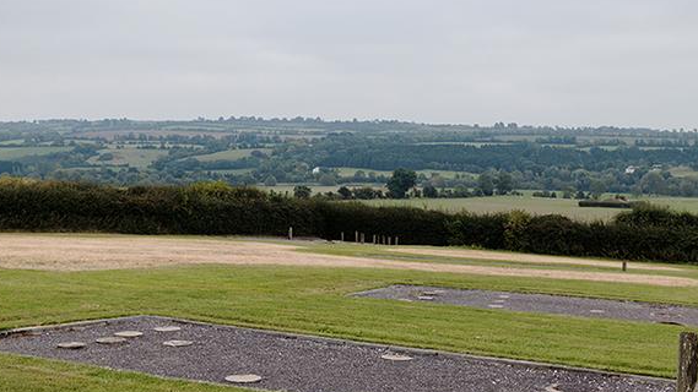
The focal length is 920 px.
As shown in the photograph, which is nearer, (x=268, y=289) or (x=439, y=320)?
(x=439, y=320)

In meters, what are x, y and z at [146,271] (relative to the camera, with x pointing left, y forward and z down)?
(4.54, 20.80, 1.70)

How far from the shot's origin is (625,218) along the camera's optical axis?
42100 millimetres

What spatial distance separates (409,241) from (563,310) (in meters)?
30.4

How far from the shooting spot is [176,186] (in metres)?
44.7

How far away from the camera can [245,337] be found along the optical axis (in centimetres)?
1208

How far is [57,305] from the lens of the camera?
14.0 m

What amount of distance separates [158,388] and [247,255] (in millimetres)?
19172

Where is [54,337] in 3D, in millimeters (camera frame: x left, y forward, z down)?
(3664, 11541, 1766)

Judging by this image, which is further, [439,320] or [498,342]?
[439,320]

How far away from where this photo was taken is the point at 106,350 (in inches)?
423

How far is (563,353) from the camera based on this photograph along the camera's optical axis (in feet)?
37.7

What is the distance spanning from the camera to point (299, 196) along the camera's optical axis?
50.3 m

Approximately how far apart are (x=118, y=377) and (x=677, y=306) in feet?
45.9

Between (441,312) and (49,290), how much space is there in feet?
21.8

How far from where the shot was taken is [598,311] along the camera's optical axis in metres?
17.5

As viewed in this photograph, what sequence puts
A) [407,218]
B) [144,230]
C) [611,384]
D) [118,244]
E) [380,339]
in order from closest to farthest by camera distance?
[611,384]
[380,339]
[118,244]
[144,230]
[407,218]

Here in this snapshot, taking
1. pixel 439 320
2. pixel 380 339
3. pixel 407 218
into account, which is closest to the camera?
pixel 380 339

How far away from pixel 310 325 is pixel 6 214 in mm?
27436

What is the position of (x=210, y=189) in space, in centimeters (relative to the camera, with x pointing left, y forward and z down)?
(670, 4497, -32)

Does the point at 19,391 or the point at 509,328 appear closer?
the point at 19,391

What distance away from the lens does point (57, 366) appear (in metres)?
9.33

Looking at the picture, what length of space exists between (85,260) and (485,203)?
3615 cm
